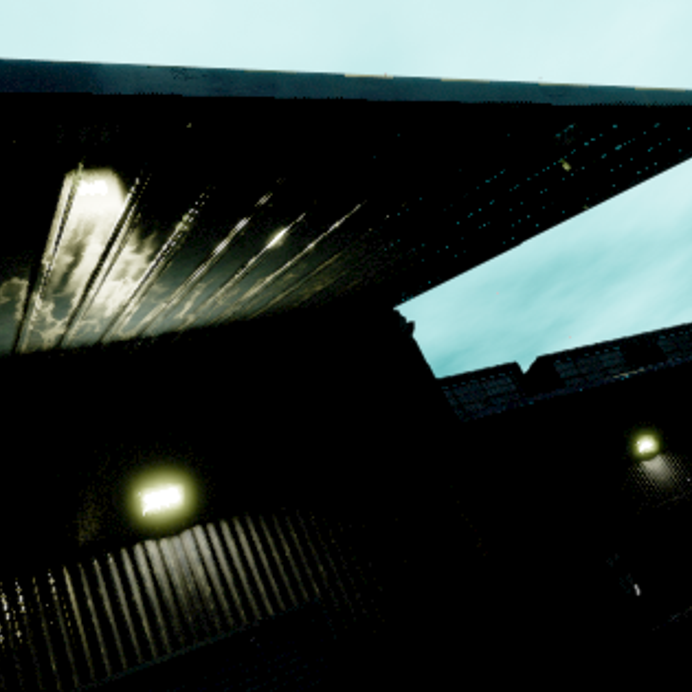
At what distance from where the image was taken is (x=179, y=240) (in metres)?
5.54

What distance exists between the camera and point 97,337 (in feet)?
27.0

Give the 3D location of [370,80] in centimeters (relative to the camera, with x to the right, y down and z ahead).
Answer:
(14, -155, 424)

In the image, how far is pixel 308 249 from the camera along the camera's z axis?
265 inches

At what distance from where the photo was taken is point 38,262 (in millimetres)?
5246

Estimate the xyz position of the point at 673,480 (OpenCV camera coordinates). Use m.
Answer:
(9.68, 3.99, 20.54)

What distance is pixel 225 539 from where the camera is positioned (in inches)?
342

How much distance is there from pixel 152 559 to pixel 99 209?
5.06 m

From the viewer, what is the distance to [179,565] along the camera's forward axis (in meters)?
8.29

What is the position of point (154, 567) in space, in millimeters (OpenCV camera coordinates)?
(-2264, 2636, 8182)

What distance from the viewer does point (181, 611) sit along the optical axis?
7987 mm

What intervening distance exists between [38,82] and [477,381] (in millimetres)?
22169

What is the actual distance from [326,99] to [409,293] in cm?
659

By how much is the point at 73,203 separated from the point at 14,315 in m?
2.57

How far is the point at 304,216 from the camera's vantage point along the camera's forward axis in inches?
225

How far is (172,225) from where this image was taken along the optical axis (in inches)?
204
